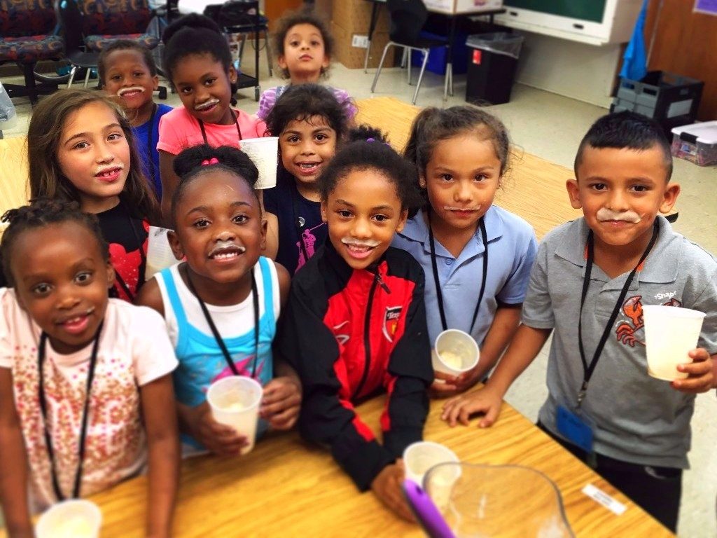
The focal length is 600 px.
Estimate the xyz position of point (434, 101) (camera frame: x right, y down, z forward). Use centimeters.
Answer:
(77, -170, 606)

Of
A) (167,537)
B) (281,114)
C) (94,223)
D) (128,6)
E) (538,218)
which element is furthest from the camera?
(128,6)

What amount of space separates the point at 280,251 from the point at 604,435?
0.93m

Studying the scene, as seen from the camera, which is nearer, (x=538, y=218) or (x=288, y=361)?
(x=288, y=361)

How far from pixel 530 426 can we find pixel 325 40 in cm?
199

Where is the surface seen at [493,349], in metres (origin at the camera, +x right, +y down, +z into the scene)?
(0.33, 0.20, 1.46)

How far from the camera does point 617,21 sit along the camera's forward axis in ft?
16.9

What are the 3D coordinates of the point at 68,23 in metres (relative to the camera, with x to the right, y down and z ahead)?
(-2.55, -2.16, 5.27)

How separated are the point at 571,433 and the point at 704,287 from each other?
42cm

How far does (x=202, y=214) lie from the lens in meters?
1.10

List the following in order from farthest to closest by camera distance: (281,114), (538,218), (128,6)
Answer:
(128,6) > (538,218) > (281,114)

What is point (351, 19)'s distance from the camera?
276 inches

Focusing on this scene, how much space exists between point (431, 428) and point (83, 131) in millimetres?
966

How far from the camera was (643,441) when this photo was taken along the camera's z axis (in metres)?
1.35

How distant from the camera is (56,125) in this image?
131 centimetres

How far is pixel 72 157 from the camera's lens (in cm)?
131

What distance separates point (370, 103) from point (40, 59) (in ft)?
11.8

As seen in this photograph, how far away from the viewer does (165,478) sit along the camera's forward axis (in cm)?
91

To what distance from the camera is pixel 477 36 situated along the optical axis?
5.93m

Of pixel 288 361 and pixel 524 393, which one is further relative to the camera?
pixel 524 393

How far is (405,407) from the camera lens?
3.63 ft

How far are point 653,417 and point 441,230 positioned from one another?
25.1 inches

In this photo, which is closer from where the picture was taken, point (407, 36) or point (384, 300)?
point (384, 300)
